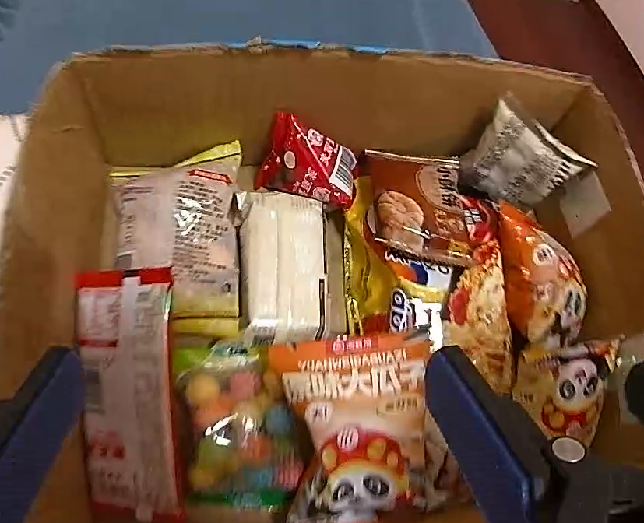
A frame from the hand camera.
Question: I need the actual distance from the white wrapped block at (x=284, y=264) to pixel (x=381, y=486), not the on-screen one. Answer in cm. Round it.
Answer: About 13cm, straight-line.

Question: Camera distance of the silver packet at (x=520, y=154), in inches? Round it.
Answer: It's about 11in away.

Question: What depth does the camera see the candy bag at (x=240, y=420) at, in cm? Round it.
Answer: It's 23cm away.

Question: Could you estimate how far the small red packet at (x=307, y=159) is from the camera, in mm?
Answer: It's 274mm away.

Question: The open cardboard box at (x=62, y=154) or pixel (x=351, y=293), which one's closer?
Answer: The open cardboard box at (x=62, y=154), I think.

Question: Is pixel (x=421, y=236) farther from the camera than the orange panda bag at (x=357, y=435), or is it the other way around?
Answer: Pixel (x=421, y=236) is further.

